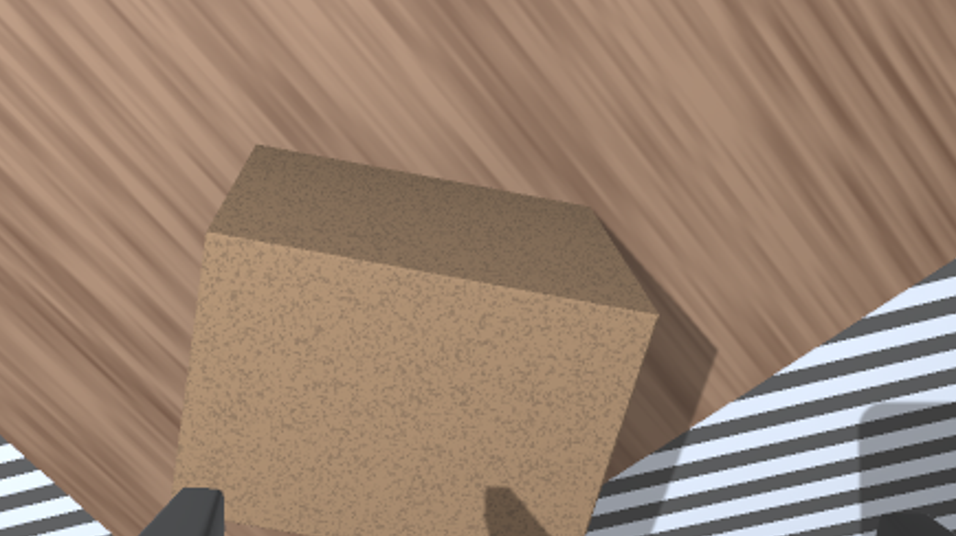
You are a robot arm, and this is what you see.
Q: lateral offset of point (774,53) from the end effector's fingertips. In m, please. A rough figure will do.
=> 0.10 m right
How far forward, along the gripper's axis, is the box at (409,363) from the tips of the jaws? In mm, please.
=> 100 mm
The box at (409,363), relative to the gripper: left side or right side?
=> left
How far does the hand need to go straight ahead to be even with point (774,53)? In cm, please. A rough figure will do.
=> 18 cm
